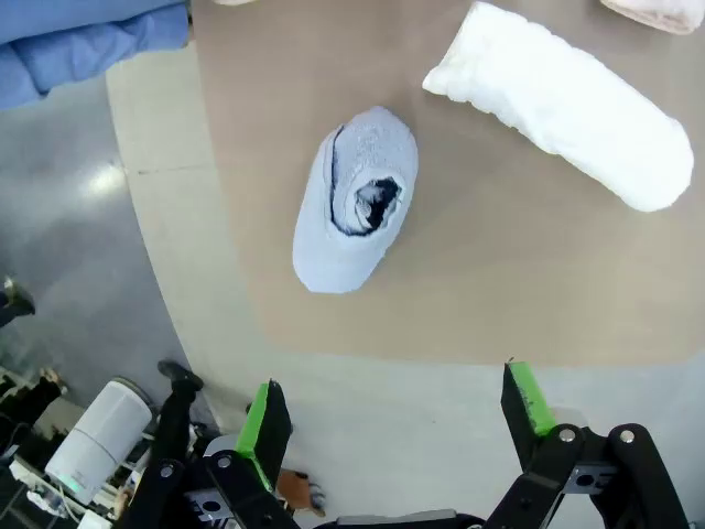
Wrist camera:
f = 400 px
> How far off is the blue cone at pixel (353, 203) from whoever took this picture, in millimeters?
180 millimeters
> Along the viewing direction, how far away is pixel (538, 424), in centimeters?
9.7 centimeters
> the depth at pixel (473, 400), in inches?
65.4 inches
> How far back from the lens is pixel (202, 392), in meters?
2.134 meters
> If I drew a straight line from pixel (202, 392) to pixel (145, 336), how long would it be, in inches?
18.1 inches
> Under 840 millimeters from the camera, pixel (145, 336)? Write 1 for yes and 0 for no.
0
